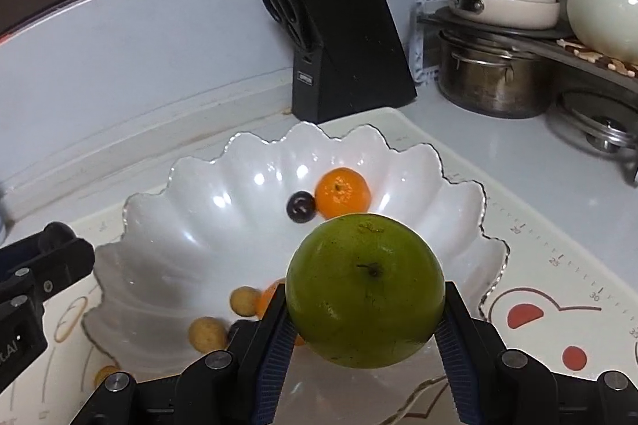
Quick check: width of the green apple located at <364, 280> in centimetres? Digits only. 4.5
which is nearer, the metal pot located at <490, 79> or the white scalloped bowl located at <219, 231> white scalloped bowl
